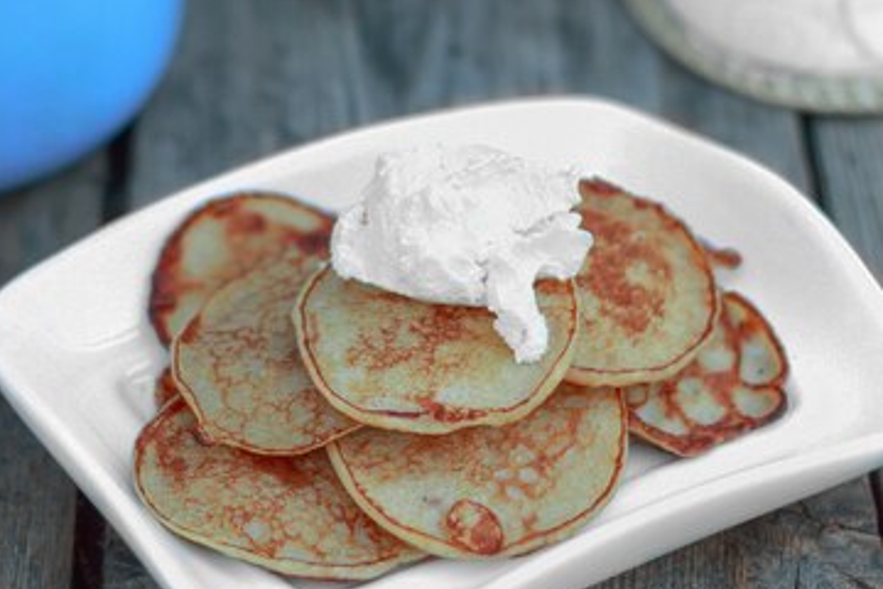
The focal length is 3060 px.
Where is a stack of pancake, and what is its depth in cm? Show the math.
Pixel: (430, 391)
Endpoints: (141, 435), (783, 357)
Size in the image = sqrt((783 - 141)^2 + (435 - 357)^2) = 647 px
Actual size: about 15.0 cm
Depth = focal length * actual size / size in the image = 3060 * 15.0 / 647 = 70.9 cm
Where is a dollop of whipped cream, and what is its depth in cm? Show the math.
Pixel: (467, 234)
Endpoints: (342, 214), (584, 254)
Size in the image = sqrt((584 - 342)^2 + (254 - 214)^2) = 245 px
Actual size: about 5.8 cm
Depth = focal length * actual size / size in the image = 3060 * 5.8 / 245 = 72.4 cm
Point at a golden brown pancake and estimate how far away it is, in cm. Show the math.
Pixel: (491, 477)
Endpoints: (354, 499), (624, 455)
Size in the image = sqrt((624 - 354)^2 + (499 - 455)^2) = 274 px
Actual size: about 6.3 cm
Depth = focal length * actual size / size in the image = 3060 * 6.3 / 274 = 70.4 cm
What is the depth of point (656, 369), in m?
0.72
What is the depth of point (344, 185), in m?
0.79
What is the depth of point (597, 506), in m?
0.70
